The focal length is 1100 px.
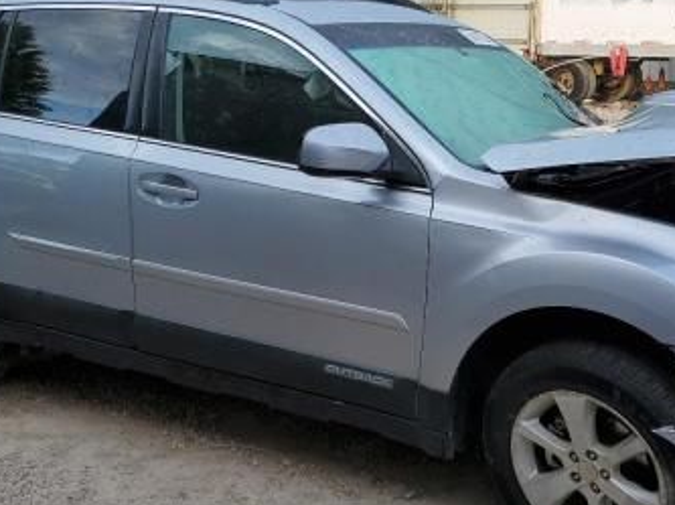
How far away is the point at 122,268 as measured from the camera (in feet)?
13.5

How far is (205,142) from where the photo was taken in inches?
154

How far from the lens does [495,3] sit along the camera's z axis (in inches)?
1063

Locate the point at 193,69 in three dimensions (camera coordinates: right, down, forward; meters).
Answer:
(-0.51, -0.65, 4.00)

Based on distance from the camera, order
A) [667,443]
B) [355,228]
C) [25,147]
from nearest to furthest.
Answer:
1. [667,443]
2. [355,228]
3. [25,147]

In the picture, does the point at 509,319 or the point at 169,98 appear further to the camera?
the point at 169,98

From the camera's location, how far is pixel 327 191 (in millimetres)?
3554

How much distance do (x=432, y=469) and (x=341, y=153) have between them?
1383mm

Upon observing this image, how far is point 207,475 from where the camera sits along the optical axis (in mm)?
4034

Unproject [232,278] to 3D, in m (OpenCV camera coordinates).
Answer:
(-0.36, 0.09, 3.80)

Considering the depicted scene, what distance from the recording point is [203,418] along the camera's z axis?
4603 millimetres

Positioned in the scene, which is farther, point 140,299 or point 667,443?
point 140,299

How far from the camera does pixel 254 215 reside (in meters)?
3.71

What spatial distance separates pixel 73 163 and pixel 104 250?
1.14 feet

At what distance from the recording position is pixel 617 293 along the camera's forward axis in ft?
9.73

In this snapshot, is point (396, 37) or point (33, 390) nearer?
point (396, 37)

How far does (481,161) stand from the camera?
3.42 m

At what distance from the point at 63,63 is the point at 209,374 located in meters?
1.37

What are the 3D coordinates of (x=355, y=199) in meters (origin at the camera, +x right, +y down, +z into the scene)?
(0.06, -0.17, 3.49)

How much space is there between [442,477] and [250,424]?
0.92 m

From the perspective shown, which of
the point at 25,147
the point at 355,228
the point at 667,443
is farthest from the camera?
the point at 25,147

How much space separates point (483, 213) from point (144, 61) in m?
1.53

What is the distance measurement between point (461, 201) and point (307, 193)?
55cm
